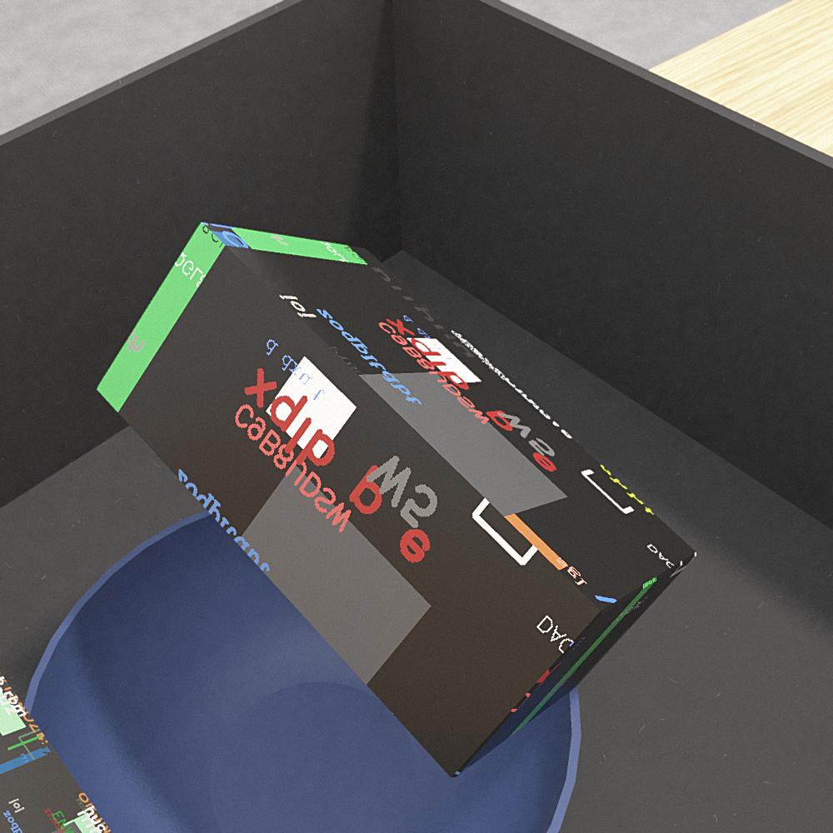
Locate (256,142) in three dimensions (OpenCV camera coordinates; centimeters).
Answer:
(-7.1, -12.2, 51.6)

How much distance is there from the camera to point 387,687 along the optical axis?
1.046 ft

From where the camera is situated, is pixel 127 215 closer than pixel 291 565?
No

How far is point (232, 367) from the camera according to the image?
33.8 centimetres

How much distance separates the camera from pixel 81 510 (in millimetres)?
523

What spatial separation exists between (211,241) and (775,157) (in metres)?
0.211

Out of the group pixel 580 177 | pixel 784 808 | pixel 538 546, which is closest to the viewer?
pixel 538 546

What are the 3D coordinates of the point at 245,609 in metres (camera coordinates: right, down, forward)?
(-0.068, 0.077, 0.464)

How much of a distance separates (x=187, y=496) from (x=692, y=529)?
0.226 m

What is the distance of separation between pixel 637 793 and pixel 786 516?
0.151m

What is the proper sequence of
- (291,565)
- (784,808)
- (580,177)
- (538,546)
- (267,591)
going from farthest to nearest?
(580,177) → (267,591) → (784,808) → (291,565) → (538,546)

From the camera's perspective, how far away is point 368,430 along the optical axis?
0.318 metres

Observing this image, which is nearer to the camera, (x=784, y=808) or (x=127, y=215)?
(x=784, y=808)

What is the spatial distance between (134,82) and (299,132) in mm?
98

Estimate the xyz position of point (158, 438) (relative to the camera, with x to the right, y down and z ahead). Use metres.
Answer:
(-0.078, 0.007, 0.351)

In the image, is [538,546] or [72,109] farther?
[72,109]

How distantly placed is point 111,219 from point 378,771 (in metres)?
0.246

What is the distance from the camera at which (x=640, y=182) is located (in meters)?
0.477

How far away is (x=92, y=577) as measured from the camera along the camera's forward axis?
1.634 feet

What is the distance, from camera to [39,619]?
485 mm

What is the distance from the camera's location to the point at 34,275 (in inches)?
18.43

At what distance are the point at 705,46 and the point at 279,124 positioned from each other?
0.384 metres

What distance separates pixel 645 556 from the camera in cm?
34.1
